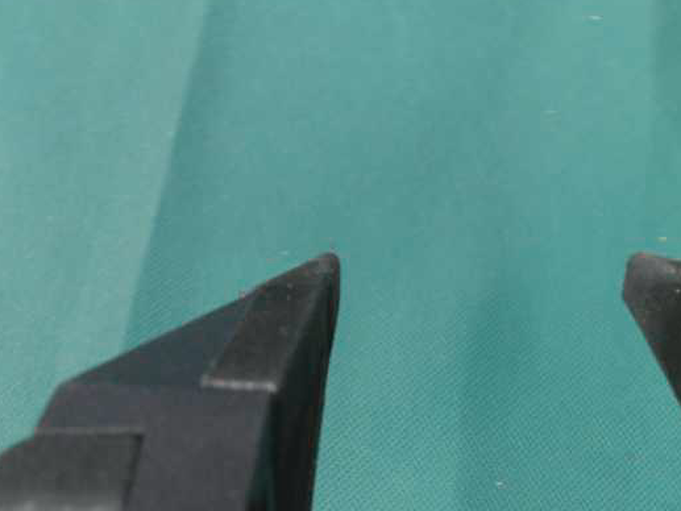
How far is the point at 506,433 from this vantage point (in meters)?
0.238

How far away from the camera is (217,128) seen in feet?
0.815

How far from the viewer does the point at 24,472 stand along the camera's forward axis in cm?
7.4

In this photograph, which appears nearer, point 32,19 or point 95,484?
point 95,484

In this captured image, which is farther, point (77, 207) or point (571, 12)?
point (571, 12)

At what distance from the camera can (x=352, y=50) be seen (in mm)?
261

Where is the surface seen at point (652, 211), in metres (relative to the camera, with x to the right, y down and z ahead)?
(0.095, -0.013, 0.262)

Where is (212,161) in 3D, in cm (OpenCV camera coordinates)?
(-3.7, -2.7, 24.6)

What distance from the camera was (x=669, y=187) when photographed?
265mm

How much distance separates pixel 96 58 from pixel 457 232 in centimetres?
11.7

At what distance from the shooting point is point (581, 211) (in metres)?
0.259

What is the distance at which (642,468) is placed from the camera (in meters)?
0.241

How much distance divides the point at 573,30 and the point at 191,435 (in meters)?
0.230

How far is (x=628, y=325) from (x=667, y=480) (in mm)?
44

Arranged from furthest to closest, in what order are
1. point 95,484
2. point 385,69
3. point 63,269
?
1. point 385,69
2. point 63,269
3. point 95,484

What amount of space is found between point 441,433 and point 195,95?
0.120 m

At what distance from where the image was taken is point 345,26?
10.35 inches

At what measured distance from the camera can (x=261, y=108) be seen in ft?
0.827

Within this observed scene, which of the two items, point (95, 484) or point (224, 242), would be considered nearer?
point (95, 484)

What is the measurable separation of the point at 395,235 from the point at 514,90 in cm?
6.1

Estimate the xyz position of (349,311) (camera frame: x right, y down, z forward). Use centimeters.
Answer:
(0.3, 1.6, 24.1)

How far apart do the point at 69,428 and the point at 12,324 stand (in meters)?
0.158

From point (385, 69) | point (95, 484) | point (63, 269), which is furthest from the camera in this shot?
point (385, 69)
